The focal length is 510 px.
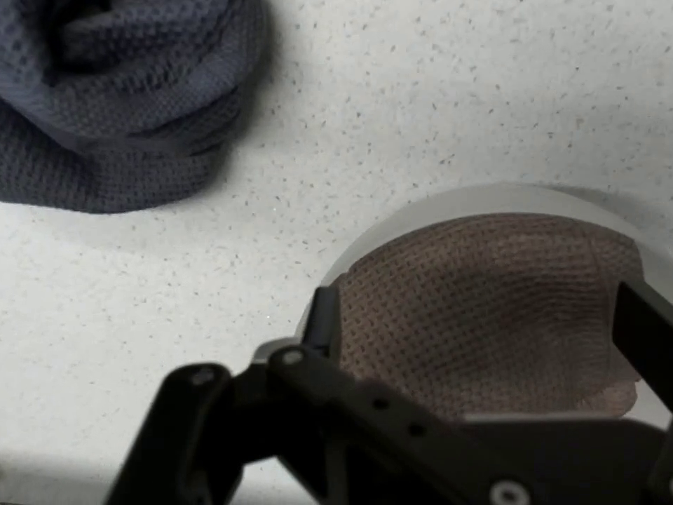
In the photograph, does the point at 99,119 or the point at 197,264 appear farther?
the point at 197,264

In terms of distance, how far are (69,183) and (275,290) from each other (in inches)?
5.07

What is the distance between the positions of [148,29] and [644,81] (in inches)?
8.97

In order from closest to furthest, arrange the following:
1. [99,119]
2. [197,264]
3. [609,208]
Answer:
1. [99,119]
2. [609,208]
3. [197,264]

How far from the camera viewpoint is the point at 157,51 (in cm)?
23.1

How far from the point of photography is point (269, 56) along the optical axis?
259 mm

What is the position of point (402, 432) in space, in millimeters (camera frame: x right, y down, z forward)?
(11, 29, 82)

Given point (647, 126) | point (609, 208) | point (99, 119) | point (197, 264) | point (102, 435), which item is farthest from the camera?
point (102, 435)

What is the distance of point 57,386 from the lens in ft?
1.356

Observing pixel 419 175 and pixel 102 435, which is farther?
pixel 102 435

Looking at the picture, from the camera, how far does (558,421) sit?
9.0 centimetres

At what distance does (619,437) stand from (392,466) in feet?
0.132

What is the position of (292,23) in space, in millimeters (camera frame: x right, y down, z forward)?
(-21, -111, 249)

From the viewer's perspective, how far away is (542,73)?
9.49 inches

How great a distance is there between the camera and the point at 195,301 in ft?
1.146

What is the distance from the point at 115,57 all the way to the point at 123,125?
3.7 cm

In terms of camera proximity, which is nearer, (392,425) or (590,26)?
(392,425)

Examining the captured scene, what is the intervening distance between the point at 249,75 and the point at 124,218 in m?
0.123

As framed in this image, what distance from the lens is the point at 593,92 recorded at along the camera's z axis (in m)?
0.241

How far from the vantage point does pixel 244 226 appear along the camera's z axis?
0.313 m

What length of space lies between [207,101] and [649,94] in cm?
21.0

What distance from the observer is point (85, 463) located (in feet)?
1.509

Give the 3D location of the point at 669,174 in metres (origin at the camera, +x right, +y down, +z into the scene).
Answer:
(0.176, -0.041, 0.255)
